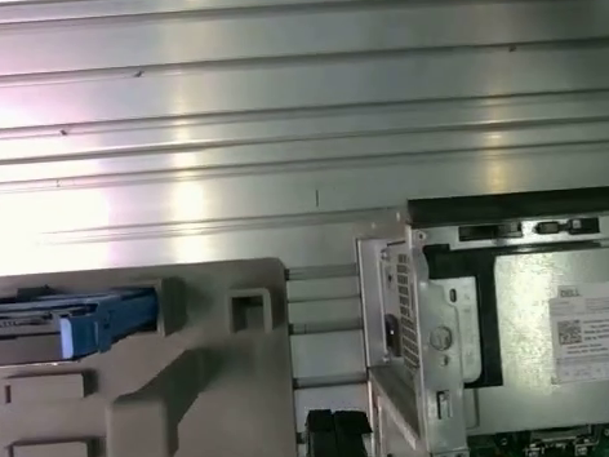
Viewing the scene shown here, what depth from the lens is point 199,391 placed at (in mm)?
357

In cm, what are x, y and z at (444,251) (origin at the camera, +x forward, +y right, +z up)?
(21.0, 5.7, -0.9)

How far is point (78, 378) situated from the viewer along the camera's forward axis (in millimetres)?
348

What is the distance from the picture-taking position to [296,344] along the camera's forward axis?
37.1cm

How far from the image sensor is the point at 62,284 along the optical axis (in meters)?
0.366

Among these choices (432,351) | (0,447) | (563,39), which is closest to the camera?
(432,351)

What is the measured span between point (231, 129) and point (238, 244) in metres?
0.085

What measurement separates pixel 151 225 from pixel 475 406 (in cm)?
25.7

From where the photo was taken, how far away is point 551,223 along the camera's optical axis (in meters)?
0.212

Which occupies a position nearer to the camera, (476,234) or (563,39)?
(476,234)

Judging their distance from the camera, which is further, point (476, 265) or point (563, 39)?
point (563, 39)

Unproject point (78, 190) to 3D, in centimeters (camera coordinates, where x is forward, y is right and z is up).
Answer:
(37.7, -16.7, 2.8)

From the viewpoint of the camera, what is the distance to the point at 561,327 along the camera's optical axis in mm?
220

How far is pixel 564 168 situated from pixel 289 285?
0.225 metres

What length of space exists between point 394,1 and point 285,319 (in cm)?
25.2

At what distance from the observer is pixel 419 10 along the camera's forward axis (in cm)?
38.9

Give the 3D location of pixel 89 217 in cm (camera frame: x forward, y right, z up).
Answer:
(37.5, -15.8, 0.8)

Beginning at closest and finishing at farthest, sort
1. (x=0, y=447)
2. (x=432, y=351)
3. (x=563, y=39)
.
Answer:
1. (x=432, y=351)
2. (x=0, y=447)
3. (x=563, y=39)

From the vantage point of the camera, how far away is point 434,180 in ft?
1.253

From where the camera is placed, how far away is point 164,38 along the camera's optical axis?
384 mm

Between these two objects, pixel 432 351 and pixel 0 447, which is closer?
pixel 432 351

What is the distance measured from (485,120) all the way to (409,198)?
83 mm

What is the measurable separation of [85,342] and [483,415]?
0.563ft
